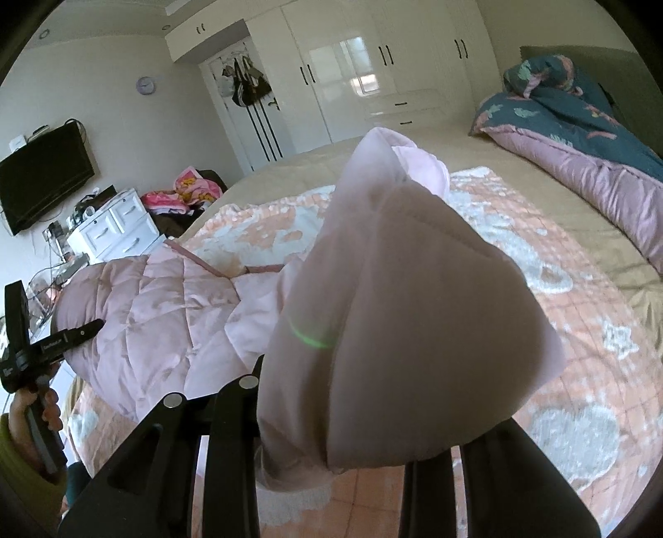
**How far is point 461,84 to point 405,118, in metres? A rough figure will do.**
~0.7 m

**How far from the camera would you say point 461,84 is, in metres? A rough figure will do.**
Close to 1.7 m.

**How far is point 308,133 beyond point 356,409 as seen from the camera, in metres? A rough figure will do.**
2.3 m more distance.

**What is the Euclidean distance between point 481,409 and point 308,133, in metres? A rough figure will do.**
Close to 2.8 m.

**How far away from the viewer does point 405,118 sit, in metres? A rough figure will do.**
Maybe 2.1 m.

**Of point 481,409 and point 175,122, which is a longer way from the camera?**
I think point 175,122.

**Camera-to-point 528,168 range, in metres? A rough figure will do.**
I'd say 0.6 m.

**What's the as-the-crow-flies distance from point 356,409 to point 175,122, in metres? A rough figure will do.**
I get 3.0 m.

